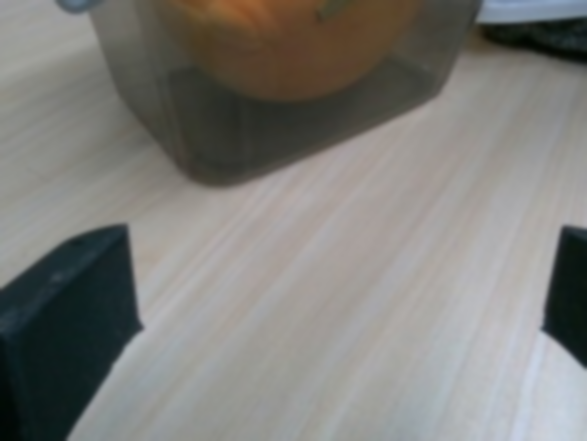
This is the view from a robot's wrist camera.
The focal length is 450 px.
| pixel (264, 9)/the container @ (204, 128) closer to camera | pixel (264, 9) |
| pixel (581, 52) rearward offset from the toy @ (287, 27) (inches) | 6.6 |
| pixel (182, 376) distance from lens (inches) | 6.7 |
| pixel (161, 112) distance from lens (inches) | 8.2 |
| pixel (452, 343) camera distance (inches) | 7.2 |
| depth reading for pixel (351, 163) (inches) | 10.0 |
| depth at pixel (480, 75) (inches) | 12.8 |
